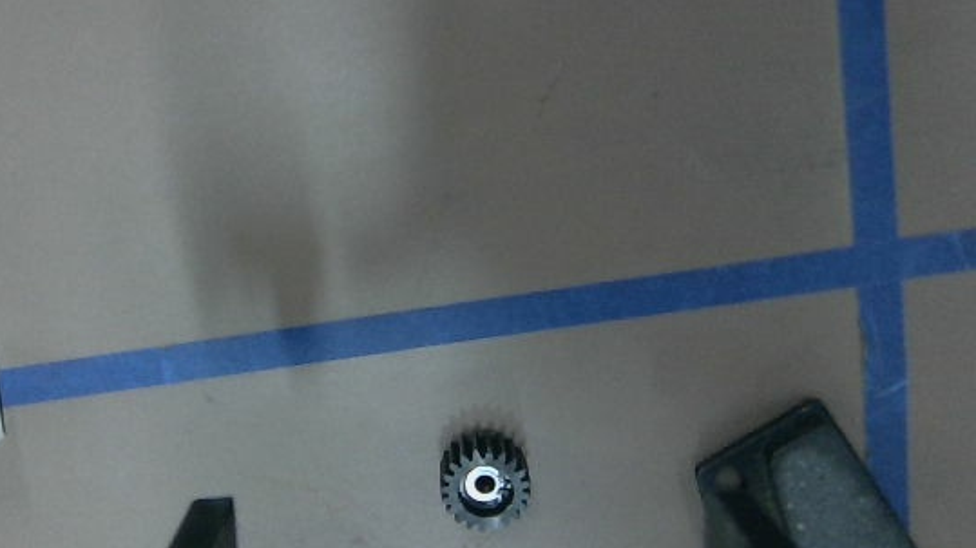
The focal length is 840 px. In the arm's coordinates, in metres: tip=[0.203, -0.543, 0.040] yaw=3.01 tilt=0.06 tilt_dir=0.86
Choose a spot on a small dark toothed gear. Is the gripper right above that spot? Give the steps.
Small dark toothed gear: pixel (482, 463)
Going straight down, the gripper lands at: (459, 420)
Error right in the image ~ 0.005 m
Error up in the image ~ -0.008 m
Image right, in the arm's axes = (cos(yaw), sin(yaw)) = (cos(3.01), sin(3.01)) = (-0.991, 0.131)
Image up, in the arm's axes = (-sin(yaw), cos(yaw)) = (-0.131, -0.991)
Move = error right * image right + error up * image up = 0.005 * (-0.991, 0.131) + (-0.008) * (-0.131, -0.991) = (-0.004, 0.009) m
New position = tip + move = (0.203, -0.543) + (-0.004, 0.009) = (0.199, -0.534) m
Distance to move = sqrt((-0.004)**2 + 0.009**2) = 0.010 m
Lined up (within 0.02 m)? 0.010 < 0.02, so yes
